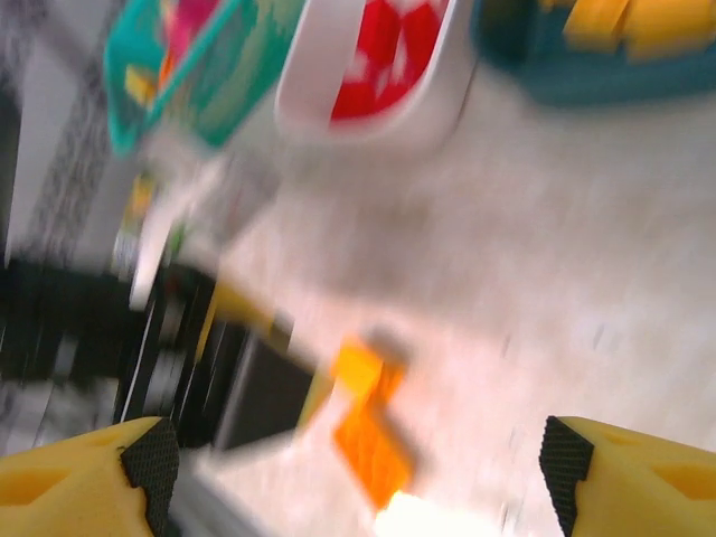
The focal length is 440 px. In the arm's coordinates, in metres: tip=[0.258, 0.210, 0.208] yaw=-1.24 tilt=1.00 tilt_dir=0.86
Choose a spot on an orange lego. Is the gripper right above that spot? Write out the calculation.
Orange lego: pixel (378, 461)
Going straight down, the gripper lands at: (580, 436)
Offset right in the picture ≈ -0.120 m
Offset up in the picture ≈ -0.015 m
Picture right, in the arm's axes = (cos(yaw), sin(yaw)) = (cos(-1.24), sin(-1.24)) = (0.325, -0.946)
Picture up, in the arm's axes = (-sin(yaw), cos(yaw)) = (0.946, 0.325)
Move = offset right × picture right + offset up × picture up = -0.120 × (0.325, -0.946) + (-0.015) × (0.946, 0.325) = (-0.053, 0.109) m
Target = tip + move = (0.258, 0.210) + (-0.053, 0.109) = (0.205, 0.319) m
Length of the move = √((-0.053)² + 0.109²) = 0.121 m
Lined up (within 0.02 m)? 0.121 ≥ 0.02, so no
